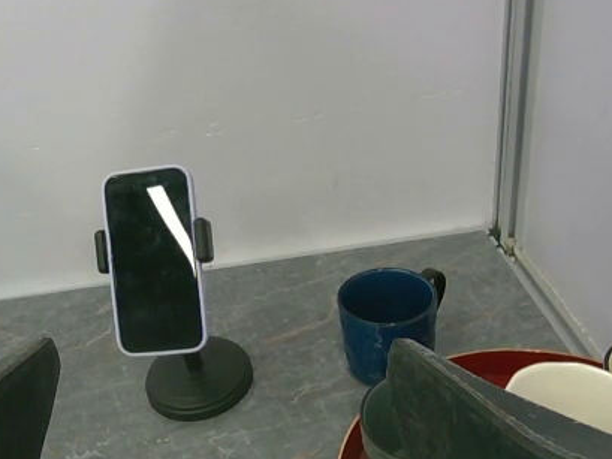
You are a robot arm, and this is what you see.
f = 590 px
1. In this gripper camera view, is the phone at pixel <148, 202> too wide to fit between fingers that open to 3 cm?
Yep
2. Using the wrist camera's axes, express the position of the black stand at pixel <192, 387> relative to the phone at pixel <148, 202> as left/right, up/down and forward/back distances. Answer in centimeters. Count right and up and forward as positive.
+2.7, -17.0, +12.0
